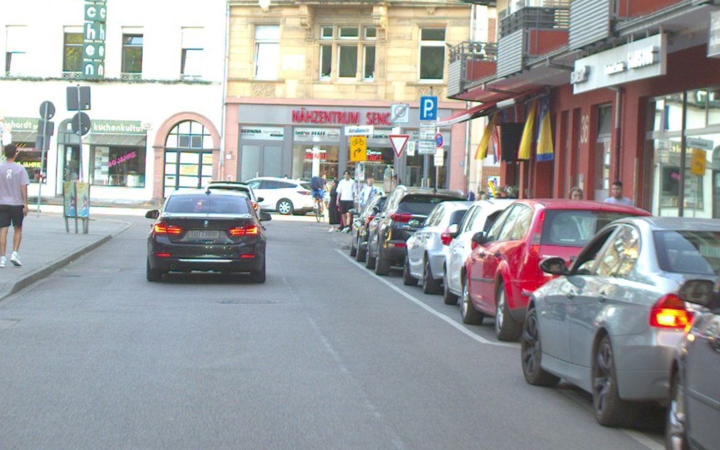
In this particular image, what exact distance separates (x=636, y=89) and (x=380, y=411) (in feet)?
88.9

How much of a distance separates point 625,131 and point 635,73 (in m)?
8.79

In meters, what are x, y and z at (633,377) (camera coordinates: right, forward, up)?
(1.76, 13.64, -0.98)

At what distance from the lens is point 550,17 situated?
145 feet

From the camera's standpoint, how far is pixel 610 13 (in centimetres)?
3597

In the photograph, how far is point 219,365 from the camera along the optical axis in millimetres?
17099

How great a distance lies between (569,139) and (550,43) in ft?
17.4

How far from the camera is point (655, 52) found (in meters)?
32.8

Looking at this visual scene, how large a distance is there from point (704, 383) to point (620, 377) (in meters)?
3.35

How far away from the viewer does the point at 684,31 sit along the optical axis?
32.2 meters

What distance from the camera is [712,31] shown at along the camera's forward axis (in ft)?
104

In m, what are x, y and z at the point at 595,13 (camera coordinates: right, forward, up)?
(4.15, 37.38, 3.72)

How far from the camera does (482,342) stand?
21250 millimetres

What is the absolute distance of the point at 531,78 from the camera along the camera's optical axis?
160 feet

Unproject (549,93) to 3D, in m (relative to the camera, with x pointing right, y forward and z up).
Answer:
(4.59, 51.25, 3.19)

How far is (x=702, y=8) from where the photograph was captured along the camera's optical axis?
29.6m

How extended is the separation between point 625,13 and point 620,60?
66.8 inches
